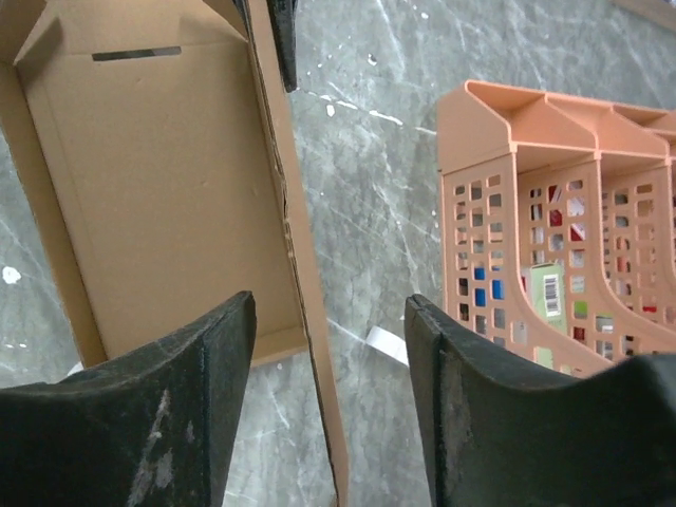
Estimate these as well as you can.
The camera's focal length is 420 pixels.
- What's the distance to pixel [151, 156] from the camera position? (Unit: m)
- The depth is 0.262m.
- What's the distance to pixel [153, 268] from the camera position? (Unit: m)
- The depth is 0.270m.
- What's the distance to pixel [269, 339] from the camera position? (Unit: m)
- The depth is 0.293m.
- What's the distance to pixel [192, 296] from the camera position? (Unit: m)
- The depth is 0.280m.
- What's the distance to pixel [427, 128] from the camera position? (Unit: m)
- The depth is 0.359m.
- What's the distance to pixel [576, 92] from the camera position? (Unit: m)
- The depth is 0.421m.
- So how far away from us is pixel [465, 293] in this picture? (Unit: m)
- 0.341m.
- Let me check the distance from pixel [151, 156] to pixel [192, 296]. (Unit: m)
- That's roughly 0.094m.
